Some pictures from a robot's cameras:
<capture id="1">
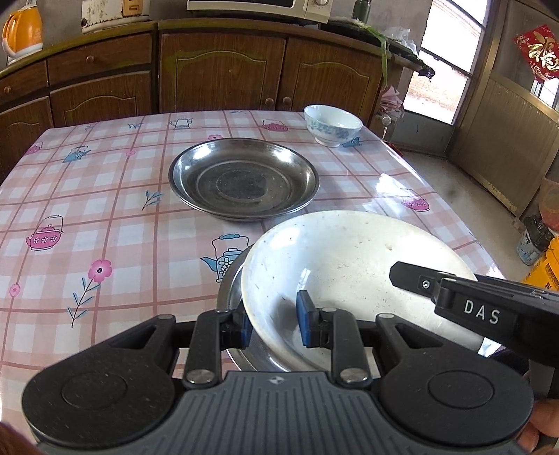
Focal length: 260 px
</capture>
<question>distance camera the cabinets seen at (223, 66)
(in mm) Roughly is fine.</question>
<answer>Approximately 628mm</answer>
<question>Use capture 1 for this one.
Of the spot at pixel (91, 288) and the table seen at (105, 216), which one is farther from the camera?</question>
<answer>The table seen at (105, 216)</answer>
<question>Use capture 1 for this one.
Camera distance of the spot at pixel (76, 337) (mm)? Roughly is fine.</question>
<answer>Approximately 181mm</answer>
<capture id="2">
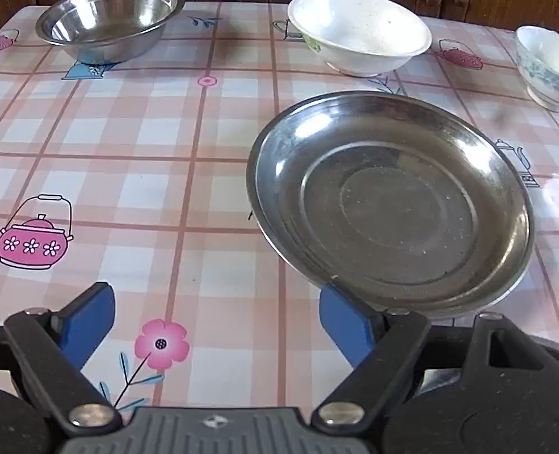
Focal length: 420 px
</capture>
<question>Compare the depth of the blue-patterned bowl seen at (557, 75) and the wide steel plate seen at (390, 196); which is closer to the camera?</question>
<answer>The wide steel plate</answer>
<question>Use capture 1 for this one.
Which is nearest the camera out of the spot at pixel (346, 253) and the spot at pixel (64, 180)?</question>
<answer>The spot at pixel (346, 253)</answer>
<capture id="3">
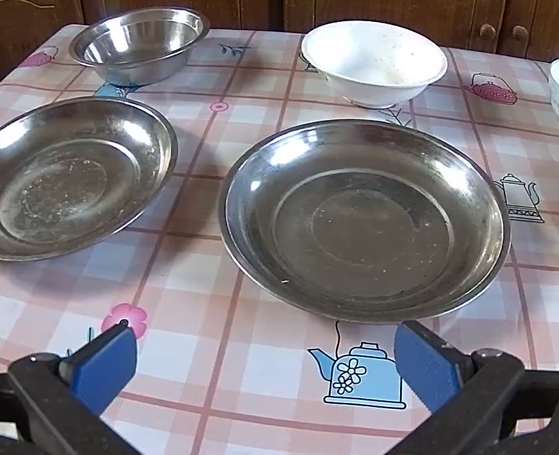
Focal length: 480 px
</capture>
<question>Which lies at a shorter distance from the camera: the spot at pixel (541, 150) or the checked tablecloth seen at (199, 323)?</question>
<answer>The checked tablecloth seen at (199, 323)</answer>
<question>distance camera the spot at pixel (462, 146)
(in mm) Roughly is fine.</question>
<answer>Approximately 440mm</answer>
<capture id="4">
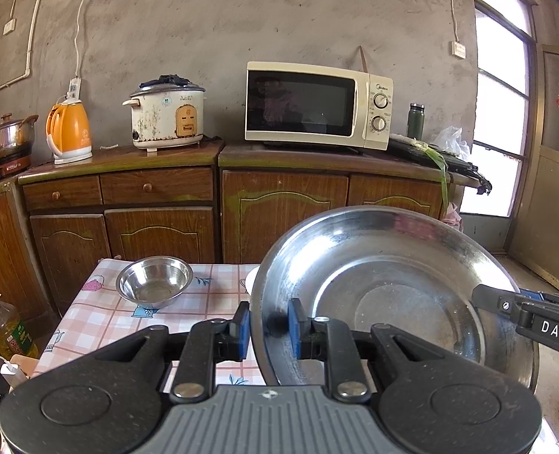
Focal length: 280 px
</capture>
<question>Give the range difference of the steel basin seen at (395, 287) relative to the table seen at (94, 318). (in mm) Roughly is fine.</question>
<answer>Approximately -258mm</answer>
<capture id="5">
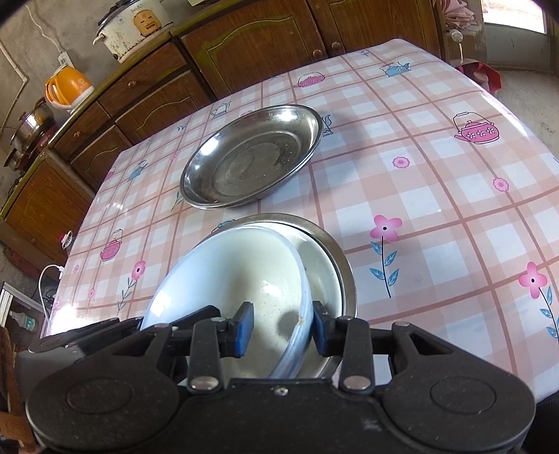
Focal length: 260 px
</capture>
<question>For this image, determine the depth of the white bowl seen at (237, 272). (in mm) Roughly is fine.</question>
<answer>Approximately 172mm</answer>
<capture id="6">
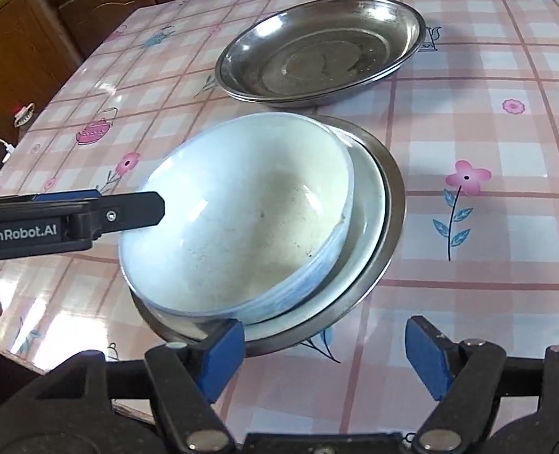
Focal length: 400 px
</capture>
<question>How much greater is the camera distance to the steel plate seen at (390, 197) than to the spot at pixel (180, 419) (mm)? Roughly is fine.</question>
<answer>Approximately 132mm</answer>
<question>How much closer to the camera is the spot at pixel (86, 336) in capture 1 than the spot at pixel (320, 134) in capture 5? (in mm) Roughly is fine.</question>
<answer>96mm</answer>
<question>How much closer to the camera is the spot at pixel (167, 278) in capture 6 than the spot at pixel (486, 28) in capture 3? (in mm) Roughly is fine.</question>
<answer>482mm</answer>
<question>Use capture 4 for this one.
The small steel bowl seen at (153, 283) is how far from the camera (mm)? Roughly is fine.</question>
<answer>Approximately 566mm</answer>
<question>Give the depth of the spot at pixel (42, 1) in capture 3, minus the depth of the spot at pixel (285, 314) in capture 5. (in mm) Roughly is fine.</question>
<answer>639mm</answer>
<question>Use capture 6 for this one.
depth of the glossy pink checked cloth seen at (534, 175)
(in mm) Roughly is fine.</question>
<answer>Approximately 229mm</answer>
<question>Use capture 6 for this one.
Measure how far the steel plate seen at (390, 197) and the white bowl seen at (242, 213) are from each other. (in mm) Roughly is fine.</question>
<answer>Approximately 93mm</answer>
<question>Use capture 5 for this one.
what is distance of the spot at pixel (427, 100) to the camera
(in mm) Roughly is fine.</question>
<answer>Approximately 293mm</answer>
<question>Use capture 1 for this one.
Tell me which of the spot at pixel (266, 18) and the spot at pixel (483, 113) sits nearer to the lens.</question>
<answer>The spot at pixel (266, 18)</answer>
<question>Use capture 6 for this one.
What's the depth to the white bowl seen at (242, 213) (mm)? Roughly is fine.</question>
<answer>Approximately 244mm</answer>
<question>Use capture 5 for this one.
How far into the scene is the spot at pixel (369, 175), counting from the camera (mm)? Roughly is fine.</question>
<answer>Approximately 263mm</answer>
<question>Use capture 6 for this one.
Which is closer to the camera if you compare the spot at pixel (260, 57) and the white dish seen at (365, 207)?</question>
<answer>The white dish seen at (365, 207)</answer>
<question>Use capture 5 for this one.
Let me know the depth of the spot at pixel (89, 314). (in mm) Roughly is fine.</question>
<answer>Approximately 335mm</answer>
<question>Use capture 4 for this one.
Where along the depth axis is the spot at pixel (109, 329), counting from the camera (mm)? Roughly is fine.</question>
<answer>Approximately 436mm</answer>
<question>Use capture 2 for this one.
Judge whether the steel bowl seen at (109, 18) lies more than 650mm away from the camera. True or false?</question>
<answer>False</answer>
